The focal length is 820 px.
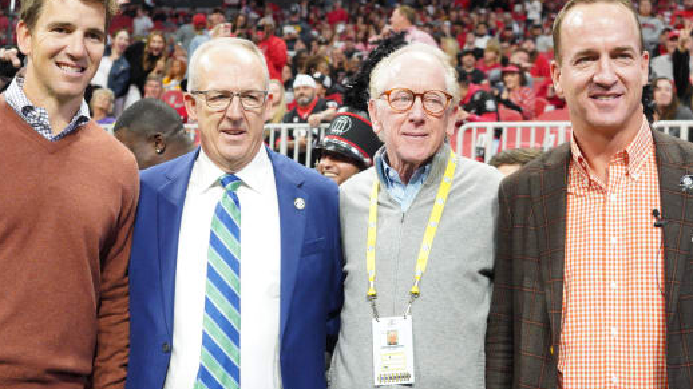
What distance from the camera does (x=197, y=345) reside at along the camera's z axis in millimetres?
2410

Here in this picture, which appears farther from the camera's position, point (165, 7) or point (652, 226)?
point (165, 7)

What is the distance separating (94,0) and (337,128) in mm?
1707

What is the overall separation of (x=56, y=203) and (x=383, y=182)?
99 centimetres

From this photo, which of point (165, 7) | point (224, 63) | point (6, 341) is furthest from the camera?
point (165, 7)

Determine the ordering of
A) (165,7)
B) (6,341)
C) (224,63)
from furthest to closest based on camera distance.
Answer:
(165,7)
(224,63)
(6,341)

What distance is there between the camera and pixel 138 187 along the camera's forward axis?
2552mm

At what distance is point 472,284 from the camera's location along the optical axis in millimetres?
2424

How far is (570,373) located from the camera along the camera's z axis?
2247 millimetres

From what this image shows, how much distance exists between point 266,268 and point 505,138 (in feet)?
16.0

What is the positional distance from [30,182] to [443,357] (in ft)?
4.10

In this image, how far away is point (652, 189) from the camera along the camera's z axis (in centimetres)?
228

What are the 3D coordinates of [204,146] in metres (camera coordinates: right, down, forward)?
(-0.46, -0.16, 2.63)

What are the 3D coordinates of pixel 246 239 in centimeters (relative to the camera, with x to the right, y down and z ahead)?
(-30, 14, 251)

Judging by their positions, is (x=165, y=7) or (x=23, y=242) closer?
(x=23, y=242)

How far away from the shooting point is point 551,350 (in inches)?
88.2

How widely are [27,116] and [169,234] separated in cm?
54

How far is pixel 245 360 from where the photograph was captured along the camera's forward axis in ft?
7.92

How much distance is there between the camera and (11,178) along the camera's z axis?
2231mm

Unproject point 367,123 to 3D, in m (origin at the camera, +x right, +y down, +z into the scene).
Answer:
(0.10, -0.34, 3.89)

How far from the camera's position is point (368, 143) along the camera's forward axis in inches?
153

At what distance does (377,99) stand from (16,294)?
4.00 ft

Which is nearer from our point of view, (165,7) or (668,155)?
(668,155)
